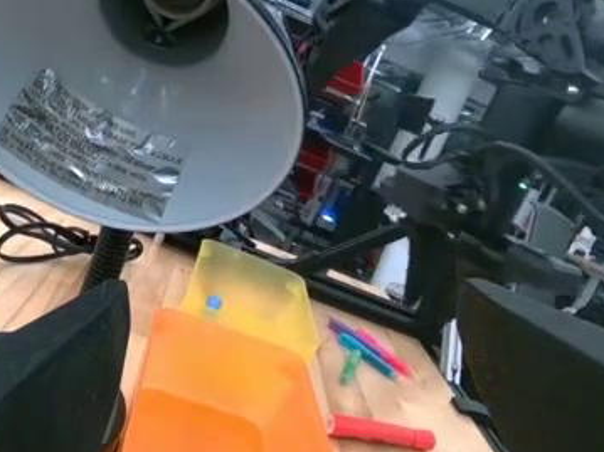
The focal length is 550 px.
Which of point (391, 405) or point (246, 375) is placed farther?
point (391, 405)

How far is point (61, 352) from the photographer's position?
2.86 inches

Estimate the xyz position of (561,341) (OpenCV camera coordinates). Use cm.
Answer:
(3.7, 1.7, 8.2)

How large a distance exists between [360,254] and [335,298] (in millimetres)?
79

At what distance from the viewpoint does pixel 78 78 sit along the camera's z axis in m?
0.240

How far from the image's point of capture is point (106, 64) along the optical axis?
0.814 feet

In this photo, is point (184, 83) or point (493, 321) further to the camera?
point (184, 83)

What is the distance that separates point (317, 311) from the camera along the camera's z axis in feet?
2.510

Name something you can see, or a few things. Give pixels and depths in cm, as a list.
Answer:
- lamp (111,66): 25.0 cm

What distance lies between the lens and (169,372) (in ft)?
1.406

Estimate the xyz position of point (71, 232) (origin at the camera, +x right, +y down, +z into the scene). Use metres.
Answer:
(-0.255, 0.008, 0.582)

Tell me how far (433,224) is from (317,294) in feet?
1.305

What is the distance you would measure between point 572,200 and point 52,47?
1.168ft

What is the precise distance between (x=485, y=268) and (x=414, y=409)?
24.7 cm

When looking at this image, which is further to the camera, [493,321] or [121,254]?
[121,254]

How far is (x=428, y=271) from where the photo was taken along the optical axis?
493mm

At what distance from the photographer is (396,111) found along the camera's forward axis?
4313mm

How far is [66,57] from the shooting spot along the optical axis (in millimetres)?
233
